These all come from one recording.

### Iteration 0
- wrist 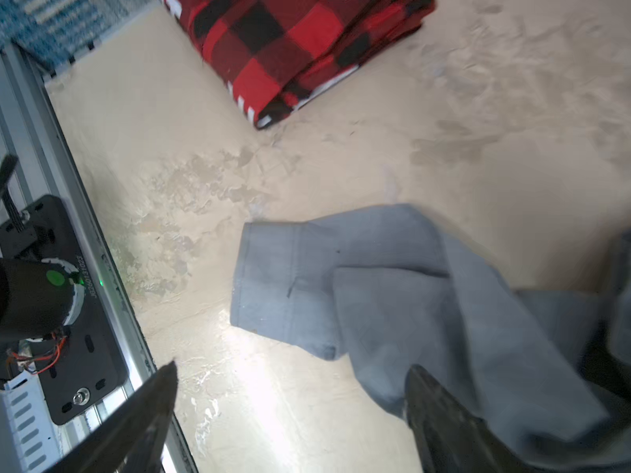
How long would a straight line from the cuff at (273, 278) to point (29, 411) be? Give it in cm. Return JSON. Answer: {"answer_cm": 26}

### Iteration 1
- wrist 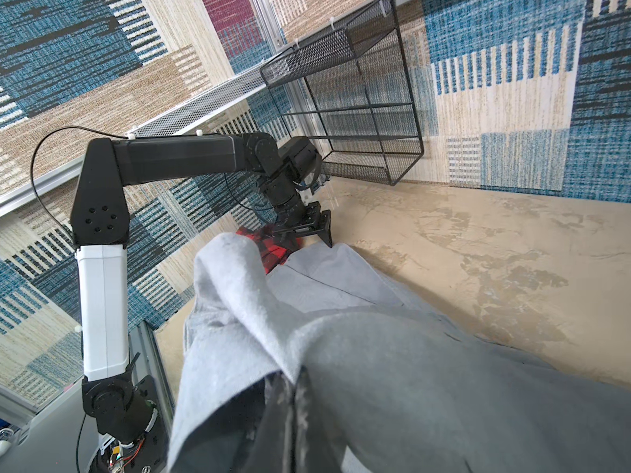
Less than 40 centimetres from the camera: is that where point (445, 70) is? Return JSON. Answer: {"answer": false}
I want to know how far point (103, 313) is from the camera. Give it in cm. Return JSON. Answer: {"answer_cm": 33}
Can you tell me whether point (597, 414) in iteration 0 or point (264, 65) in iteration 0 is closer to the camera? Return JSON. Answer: {"answer": "point (597, 414) in iteration 0"}
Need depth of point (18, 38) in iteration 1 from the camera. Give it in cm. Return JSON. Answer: {"answer_cm": 45}
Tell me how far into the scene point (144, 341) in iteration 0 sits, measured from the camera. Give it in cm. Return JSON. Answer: {"answer_cm": 23}
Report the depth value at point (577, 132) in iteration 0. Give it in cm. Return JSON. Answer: {"answer_cm": 24}
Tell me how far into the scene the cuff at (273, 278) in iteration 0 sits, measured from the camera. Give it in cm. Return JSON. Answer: {"answer_cm": 21}
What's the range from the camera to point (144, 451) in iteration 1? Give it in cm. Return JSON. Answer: {"answer_cm": 41}
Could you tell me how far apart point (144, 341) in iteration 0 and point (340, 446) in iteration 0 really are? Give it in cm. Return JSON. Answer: {"answer_cm": 18}
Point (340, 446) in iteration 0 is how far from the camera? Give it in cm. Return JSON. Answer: {"answer_cm": 21}
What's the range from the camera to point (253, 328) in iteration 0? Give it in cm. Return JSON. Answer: {"answer_cm": 21}
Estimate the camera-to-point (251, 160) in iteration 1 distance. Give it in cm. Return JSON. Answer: {"answer_cm": 41}
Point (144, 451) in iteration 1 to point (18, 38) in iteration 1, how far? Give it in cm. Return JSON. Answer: {"answer_cm": 74}
